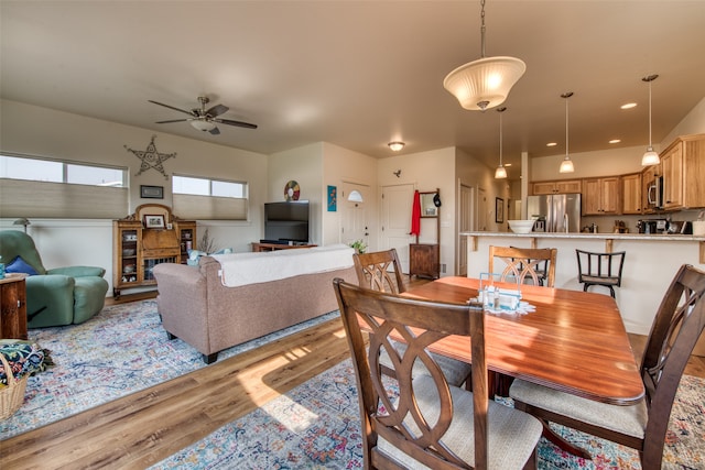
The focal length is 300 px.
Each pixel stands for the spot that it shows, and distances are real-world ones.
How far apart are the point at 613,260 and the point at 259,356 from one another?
12.7 ft

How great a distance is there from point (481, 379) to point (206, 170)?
6304 mm

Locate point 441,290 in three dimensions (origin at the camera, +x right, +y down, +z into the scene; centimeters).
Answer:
(56, 35, 189)

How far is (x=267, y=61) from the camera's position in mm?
2953

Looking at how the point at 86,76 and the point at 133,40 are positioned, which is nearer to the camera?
the point at 133,40

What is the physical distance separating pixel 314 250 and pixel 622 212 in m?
6.36

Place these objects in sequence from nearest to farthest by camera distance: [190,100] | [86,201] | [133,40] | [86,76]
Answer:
1. [133,40]
2. [86,76]
3. [190,100]
4. [86,201]

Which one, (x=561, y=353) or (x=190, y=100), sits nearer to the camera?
(x=561, y=353)

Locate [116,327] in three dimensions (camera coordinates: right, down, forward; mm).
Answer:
(-2597, 1017, 3277)

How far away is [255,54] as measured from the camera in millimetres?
2836

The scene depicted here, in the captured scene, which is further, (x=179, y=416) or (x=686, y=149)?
(x=686, y=149)

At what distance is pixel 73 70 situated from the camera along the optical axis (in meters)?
3.16

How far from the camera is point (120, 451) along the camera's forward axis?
1.53 metres

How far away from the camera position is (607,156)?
6195mm

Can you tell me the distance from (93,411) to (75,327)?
2.00m

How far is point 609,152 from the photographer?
6.18 metres

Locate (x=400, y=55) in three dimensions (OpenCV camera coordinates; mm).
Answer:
(453, -1698, 2820)

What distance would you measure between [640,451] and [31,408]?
3.12 metres

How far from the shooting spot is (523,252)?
2.24 metres

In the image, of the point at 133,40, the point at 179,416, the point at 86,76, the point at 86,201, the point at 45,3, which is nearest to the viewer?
the point at 179,416

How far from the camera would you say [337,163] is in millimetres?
6113

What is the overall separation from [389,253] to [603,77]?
128 inches

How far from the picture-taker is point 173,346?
9.14 ft
